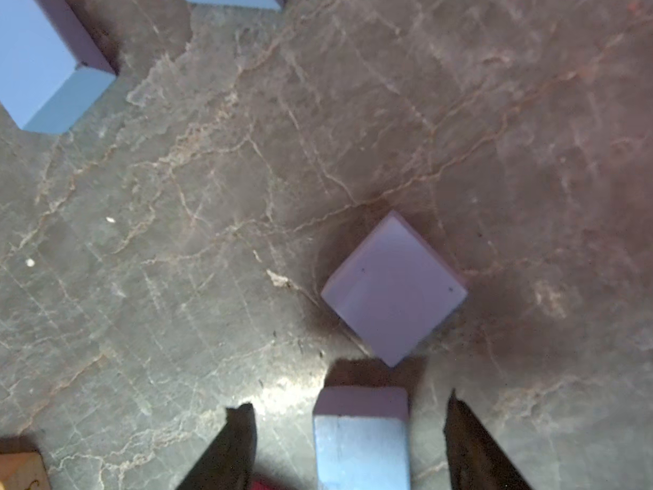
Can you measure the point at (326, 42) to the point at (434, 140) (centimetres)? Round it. approximately 4 centimetres
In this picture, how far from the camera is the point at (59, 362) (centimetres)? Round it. approximately 15 centimetres
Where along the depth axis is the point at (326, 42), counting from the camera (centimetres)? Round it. approximately 10 centimetres
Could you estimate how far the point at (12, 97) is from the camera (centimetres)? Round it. approximately 11 centimetres
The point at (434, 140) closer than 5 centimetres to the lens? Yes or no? no
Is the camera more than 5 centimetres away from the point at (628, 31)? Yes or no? yes
